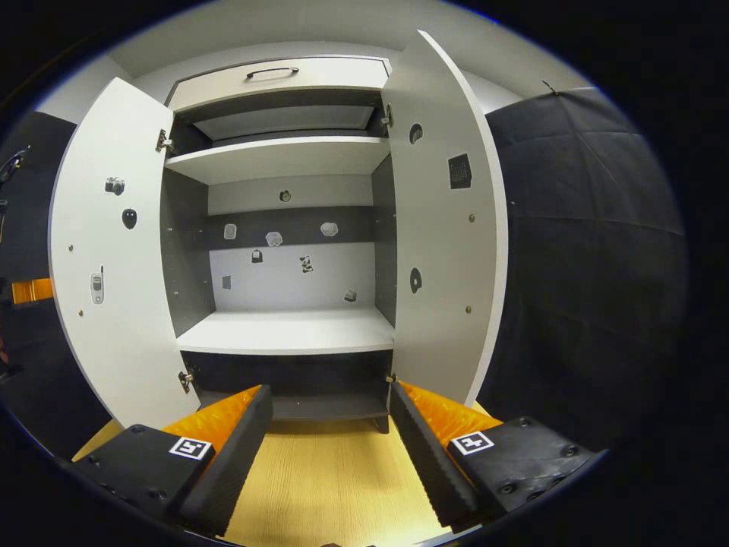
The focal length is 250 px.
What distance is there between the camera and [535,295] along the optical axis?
0.829 m

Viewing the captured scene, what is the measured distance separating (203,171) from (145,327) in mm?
432

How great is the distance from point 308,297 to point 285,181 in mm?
386

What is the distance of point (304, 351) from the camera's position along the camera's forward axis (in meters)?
0.430

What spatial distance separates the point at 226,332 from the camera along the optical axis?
0.476 metres

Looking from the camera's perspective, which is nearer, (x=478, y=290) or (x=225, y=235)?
(x=478, y=290)

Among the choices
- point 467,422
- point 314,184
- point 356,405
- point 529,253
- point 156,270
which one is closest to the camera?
point 467,422

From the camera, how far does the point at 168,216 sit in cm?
39.0

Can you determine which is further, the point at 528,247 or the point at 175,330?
the point at 528,247

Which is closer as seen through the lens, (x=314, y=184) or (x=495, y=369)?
(x=314, y=184)

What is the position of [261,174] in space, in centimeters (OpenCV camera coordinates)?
(-26.7, -30.9, 56.4)

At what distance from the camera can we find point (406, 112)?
0.296 meters

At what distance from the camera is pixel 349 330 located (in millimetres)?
528

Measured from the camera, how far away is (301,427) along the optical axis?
511 mm

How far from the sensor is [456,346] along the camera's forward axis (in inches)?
9.47

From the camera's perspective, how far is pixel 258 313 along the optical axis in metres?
0.627

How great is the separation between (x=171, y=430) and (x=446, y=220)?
12.02 inches

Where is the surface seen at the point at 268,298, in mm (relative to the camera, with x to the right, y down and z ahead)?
(-277, 81, 662)

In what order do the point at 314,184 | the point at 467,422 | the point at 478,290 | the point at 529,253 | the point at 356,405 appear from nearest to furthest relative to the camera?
the point at 467,422, the point at 478,290, the point at 356,405, the point at 314,184, the point at 529,253

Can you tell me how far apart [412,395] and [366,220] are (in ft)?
1.983

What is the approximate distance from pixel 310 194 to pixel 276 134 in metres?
0.256

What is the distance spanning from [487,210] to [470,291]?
8.8 cm

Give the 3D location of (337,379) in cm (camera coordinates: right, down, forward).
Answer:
(-6.5, 32.9, 60.5)
